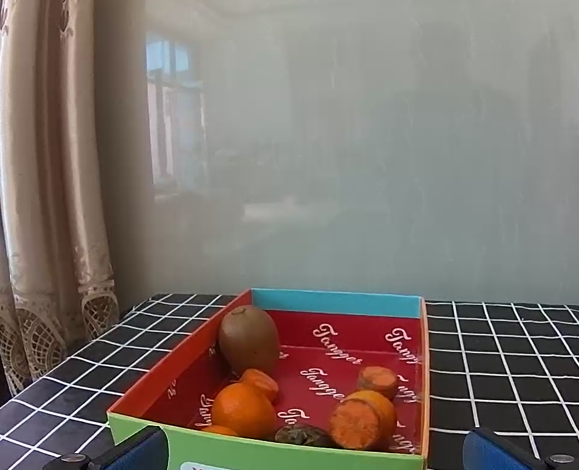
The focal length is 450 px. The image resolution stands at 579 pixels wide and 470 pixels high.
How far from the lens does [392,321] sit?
0.40m

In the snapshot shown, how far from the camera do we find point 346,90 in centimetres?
58.4

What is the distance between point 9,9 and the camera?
20.07 inches

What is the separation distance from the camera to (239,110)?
2.051 ft

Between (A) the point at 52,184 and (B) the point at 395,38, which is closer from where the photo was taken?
(B) the point at 395,38

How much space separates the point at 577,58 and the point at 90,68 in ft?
2.25

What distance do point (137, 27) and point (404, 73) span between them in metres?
0.42

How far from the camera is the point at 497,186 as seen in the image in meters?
0.55

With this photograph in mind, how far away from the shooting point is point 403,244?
593mm

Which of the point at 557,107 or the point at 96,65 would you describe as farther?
the point at 96,65

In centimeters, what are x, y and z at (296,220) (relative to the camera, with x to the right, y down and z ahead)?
(0.9, -2.0, 62.7)

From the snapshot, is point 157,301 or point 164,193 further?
point 164,193

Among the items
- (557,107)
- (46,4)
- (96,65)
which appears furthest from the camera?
(96,65)

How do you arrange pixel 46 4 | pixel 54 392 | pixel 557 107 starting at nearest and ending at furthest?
pixel 54 392
pixel 557 107
pixel 46 4

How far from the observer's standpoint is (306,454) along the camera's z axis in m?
0.18

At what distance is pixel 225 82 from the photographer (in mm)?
624

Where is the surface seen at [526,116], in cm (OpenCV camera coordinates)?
(30.5, -17.0, 52.4)

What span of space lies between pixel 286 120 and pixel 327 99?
6.3 cm

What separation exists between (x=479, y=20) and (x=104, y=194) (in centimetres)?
61.8

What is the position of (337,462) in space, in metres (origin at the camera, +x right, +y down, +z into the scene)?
(0.020, 0.098, 0.177)

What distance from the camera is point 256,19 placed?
1.965ft

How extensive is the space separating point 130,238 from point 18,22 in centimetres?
40.0

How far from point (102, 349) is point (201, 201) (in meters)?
0.28
